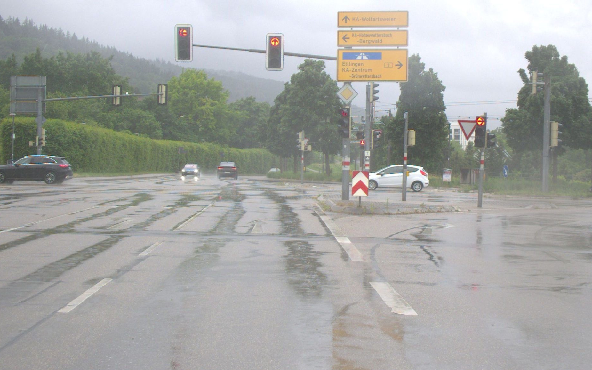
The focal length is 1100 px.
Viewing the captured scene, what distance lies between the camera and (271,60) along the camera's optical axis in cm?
4000

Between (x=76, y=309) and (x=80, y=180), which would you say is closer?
(x=76, y=309)

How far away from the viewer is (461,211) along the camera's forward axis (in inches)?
1431

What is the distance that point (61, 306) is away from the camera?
11.2 metres

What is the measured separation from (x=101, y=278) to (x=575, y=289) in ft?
19.9

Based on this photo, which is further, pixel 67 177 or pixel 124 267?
pixel 67 177

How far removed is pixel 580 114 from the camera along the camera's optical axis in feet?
232

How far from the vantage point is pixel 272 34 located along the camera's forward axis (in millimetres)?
40065

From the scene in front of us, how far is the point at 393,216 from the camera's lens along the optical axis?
3110cm

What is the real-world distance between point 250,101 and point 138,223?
16246 millimetres

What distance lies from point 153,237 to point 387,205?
43.9 ft

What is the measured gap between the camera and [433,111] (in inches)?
3080

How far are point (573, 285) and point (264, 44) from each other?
2657 cm

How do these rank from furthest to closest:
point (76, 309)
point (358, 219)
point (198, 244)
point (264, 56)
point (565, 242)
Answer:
point (264, 56) → point (358, 219) → point (565, 242) → point (198, 244) → point (76, 309)

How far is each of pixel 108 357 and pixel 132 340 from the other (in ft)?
2.54

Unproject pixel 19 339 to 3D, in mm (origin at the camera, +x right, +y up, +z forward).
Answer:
(-2308, -1284, 9156)

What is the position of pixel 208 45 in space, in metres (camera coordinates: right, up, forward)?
(-3.22, 5.07, 40.18)

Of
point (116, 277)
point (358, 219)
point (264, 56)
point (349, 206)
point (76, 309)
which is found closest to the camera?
point (76, 309)

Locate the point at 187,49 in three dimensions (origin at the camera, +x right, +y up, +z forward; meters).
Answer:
(-3.95, 4.92, 39.98)

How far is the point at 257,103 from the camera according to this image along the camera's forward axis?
40253 mm

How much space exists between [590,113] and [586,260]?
54893mm

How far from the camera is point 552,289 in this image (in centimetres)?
1417

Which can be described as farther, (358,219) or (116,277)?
(358,219)
